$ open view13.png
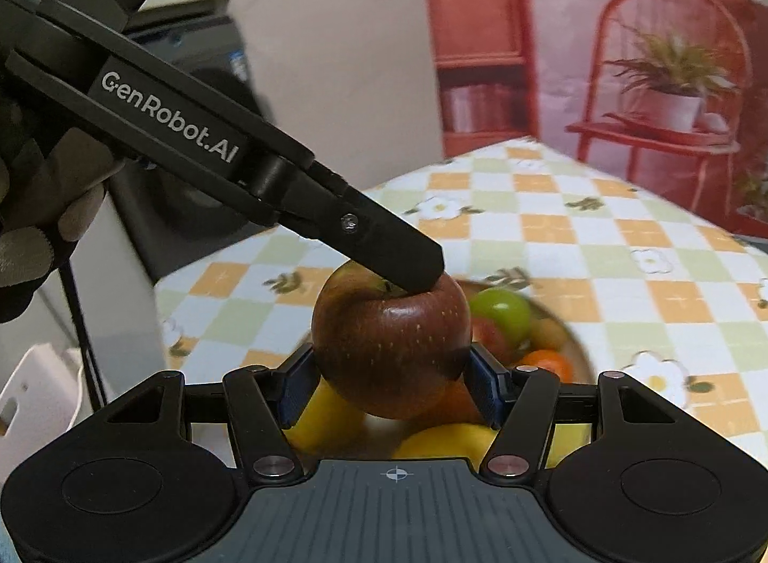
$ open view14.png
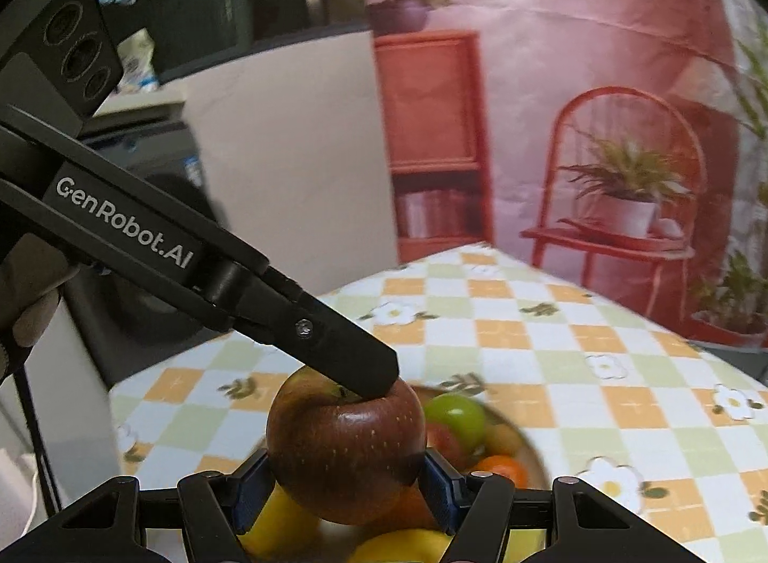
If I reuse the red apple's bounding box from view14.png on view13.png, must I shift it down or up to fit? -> up
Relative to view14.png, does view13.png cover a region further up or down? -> down
